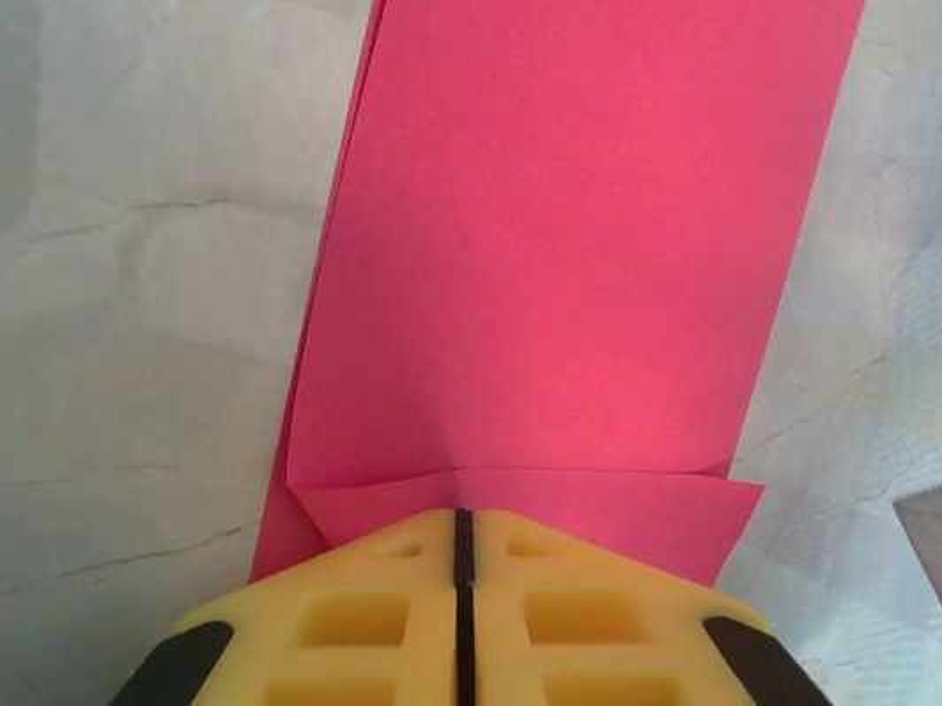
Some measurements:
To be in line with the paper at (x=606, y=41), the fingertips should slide 2 cm right.
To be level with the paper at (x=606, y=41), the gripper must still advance 3 cm.
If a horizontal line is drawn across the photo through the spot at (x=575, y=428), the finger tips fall below it.
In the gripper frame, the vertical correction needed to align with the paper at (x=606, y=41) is 6 cm up.
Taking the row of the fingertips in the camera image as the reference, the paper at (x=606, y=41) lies above it.
